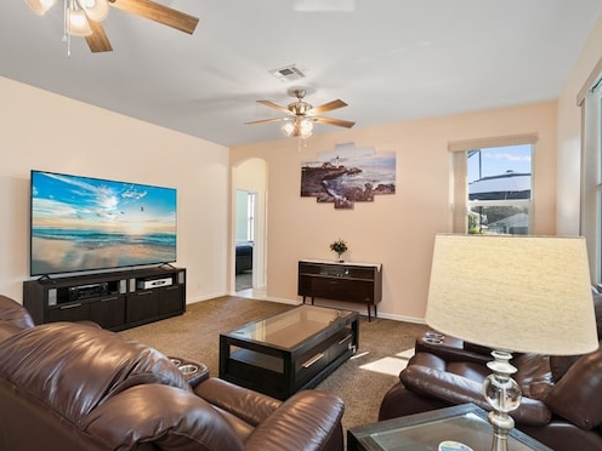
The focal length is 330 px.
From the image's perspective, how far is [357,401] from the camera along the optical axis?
2465 millimetres

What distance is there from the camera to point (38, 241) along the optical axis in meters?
3.29

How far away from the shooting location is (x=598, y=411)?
4.40ft

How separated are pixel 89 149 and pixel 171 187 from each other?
128 centimetres

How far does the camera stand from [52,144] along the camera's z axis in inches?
141

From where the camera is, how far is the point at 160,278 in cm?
433

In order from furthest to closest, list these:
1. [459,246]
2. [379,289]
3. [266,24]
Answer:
[379,289] > [266,24] > [459,246]

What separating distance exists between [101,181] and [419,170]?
4188mm

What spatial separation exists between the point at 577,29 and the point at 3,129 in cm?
523

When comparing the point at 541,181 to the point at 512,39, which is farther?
the point at 541,181

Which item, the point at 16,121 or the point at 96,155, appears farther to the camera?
the point at 96,155

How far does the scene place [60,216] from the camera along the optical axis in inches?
137

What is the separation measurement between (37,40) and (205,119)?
2.16 meters

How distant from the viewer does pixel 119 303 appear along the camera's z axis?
12.4 feet

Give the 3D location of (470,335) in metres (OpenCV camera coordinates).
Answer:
(0.44, 0.29, 0.91)

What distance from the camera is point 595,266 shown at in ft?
9.70

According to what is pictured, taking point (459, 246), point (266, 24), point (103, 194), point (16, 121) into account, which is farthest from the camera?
point (103, 194)

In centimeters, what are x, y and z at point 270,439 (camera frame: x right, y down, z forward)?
(-10, 68, 104)

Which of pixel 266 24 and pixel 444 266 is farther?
pixel 266 24

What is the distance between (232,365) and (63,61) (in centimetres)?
313

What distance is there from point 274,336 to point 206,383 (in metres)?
1.09

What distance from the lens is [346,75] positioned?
131 inches

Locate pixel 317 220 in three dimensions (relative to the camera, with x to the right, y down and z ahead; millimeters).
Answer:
(244, -85, 5446)
